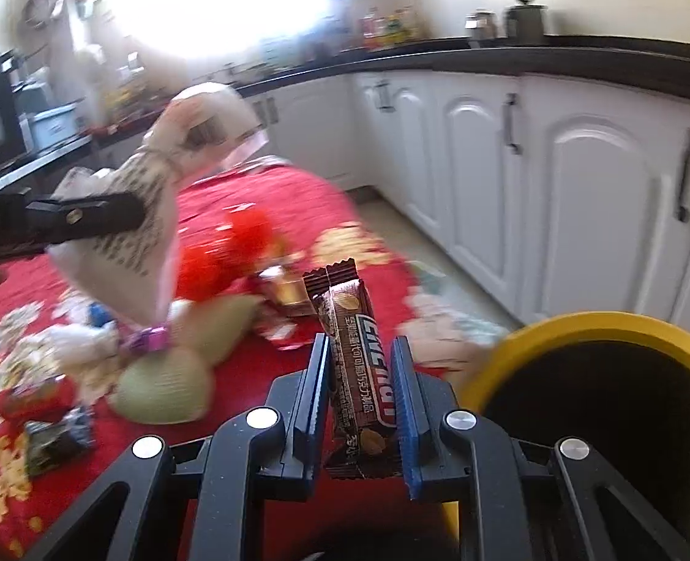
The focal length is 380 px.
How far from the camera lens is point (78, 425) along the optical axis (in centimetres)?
21.2

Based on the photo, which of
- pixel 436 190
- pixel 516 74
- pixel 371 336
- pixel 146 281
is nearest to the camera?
pixel 371 336

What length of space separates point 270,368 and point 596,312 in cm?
29.4

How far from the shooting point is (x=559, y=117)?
1.711ft

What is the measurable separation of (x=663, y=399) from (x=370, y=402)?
343mm

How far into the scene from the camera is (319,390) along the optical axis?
3.82 inches

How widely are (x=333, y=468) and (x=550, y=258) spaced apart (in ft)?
2.398

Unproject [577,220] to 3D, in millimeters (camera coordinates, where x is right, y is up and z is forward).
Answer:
(414, 101, 572)

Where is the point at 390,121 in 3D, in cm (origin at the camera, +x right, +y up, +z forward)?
(16.8, 59.6, 131.8)

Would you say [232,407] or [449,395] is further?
[232,407]

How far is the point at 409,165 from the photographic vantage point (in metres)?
1.298

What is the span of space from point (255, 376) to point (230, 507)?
0.207m

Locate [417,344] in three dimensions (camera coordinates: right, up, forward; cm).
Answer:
(5.0, -4.5, 25.5)

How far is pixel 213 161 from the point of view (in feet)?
0.693

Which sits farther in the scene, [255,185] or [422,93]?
[422,93]

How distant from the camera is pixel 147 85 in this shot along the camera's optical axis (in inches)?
65.12

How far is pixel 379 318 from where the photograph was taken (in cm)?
27.9

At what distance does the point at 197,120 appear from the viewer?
19.6cm

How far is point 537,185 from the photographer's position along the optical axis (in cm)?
65.5

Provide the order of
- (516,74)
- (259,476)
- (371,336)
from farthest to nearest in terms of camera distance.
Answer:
(516,74) > (371,336) > (259,476)

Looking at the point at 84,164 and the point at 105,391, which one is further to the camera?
the point at 84,164

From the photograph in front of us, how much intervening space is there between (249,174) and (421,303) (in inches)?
21.44

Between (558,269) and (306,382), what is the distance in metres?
0.723
